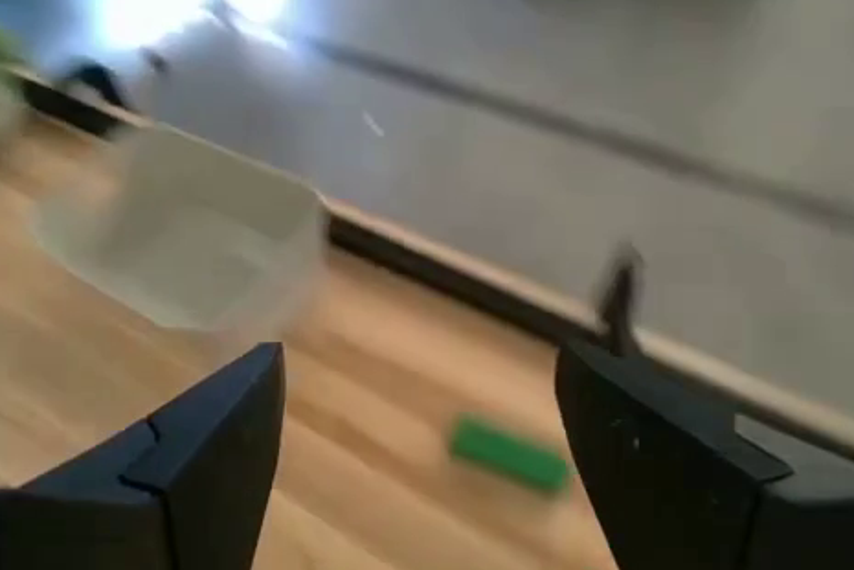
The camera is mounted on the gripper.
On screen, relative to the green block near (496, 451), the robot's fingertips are higher.
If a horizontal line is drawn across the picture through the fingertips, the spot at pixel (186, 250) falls above it.
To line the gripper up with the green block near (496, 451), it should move 69 mm to the right and 192 mm down.
